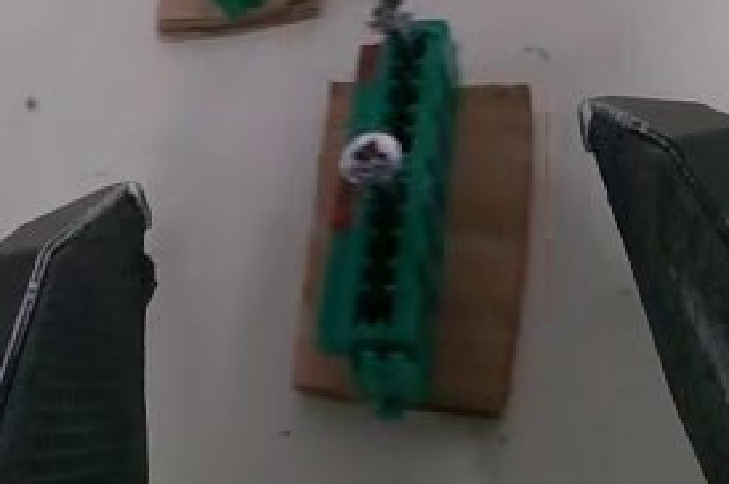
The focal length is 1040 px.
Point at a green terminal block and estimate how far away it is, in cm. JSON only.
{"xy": [392, 190], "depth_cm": 11.2}
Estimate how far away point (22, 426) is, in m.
0.07
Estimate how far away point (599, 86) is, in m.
0.13
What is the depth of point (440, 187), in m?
0.12
